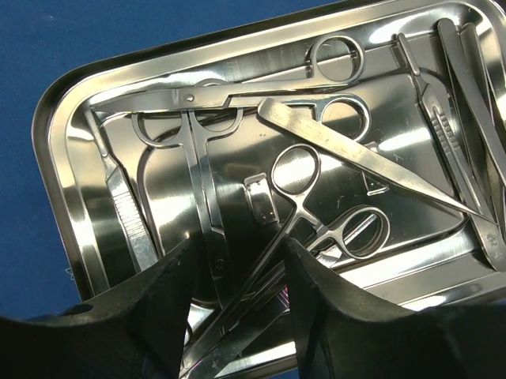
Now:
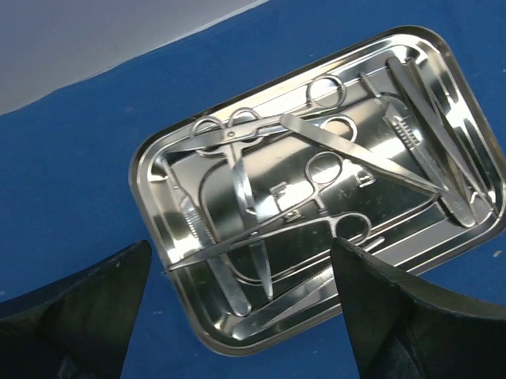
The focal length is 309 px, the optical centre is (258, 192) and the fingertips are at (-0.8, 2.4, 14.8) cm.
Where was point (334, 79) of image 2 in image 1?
[351, 41]
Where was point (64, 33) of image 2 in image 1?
out of view
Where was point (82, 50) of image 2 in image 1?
out of view
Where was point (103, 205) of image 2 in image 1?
out of view
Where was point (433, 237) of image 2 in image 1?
[450, 277]
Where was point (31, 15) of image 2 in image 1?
out of view
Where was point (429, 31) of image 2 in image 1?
out of view
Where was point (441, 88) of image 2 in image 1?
[502, 74]
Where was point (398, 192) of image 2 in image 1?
[417, 208]
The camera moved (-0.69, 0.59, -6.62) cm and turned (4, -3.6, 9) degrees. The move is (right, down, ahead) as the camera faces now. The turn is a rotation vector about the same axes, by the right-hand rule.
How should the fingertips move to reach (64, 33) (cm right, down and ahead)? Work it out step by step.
In image 1: out of view, so can't triangulate
Estimated depth ≈ 20.1 cm
Right of the camera ≈ -12.8 cm
Down from the camera ≈ -10.5 cm
From the fingertips = (right, down, depth) - fingertips = (-12.8, -10.5, 20.1) - (-0.8, 2.4, 14.8) = (-12.0, -12.9, 5.3) cm
If I closed now, would that point be between the fingertips? no
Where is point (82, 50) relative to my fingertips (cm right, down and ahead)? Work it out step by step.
In image 1: out of view, so can't triangulate
Estimated depth ≈ 21.8 cm
Right of the camera ≈ -12.6 cm
Down from the camera ≈ -10.2 cm
From the fingertips = (right, down, depth) - fingertips = (-12.6, -10.2, 21.8) - (-0.8, 2.4, 14.8) = (-11.8, -12.6, 7.0) cm
If I closed now, would that point be between the fingertips? no
